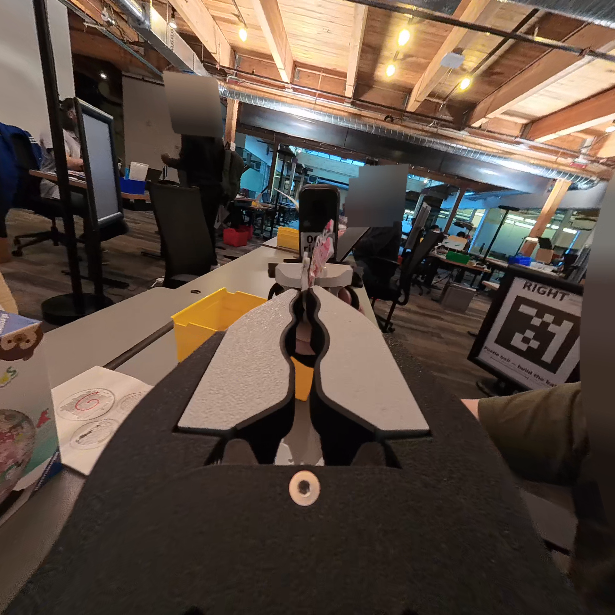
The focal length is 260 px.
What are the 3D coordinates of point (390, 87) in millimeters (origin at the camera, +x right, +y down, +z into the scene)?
(1600, -4239, 4967)

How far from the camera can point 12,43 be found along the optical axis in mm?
3350

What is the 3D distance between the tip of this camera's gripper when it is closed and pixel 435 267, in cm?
531.1

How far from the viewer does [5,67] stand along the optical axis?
10.958 feet

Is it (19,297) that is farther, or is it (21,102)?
(21,102)

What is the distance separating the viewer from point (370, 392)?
0.073 meters

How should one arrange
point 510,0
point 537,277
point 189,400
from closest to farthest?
point 189,400 < point 537,277 < point 510,0

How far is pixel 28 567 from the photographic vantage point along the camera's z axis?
22.4cm

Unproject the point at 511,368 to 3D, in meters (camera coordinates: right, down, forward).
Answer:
(0.571, 0.171, 0.722)

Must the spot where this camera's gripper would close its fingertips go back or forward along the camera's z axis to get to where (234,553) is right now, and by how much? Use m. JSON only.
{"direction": "back", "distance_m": 0.102}

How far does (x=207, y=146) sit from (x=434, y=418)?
8.335ft

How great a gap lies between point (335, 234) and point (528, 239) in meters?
6.365

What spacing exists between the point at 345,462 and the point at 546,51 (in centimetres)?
536.0

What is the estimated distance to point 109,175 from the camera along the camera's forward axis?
32.45 inches

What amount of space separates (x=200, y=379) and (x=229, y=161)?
8.390ft

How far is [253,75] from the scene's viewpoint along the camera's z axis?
4713 millimetres

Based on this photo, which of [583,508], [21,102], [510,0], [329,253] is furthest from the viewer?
[21,102]

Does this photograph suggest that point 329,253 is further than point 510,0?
No

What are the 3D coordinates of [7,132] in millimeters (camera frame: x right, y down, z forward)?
(-2584, -1510, 2225)

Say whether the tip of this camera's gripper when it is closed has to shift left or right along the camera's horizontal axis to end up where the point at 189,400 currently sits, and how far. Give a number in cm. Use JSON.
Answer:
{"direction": "left", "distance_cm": 3.1}

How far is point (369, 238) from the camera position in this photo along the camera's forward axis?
2.076 meters

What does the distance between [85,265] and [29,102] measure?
3.250m

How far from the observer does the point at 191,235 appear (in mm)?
1427

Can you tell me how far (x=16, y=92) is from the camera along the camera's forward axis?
11.473 ft

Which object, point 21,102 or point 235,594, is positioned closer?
point 235,594

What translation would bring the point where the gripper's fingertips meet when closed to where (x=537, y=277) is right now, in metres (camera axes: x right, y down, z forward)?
(0.587, -0.068, 0.513)

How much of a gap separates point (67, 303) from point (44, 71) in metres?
1.262
